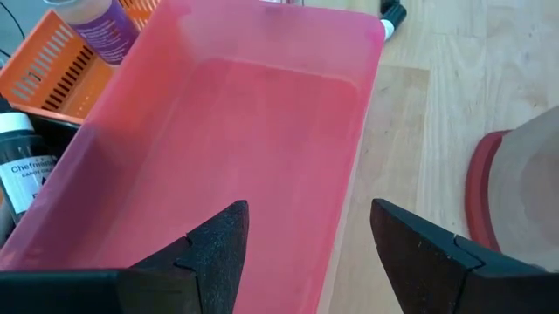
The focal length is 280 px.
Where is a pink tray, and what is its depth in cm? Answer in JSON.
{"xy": [262, 131], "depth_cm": 25.2}
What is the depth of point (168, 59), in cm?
25.6
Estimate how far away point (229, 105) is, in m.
0.266
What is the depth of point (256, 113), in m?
0.260
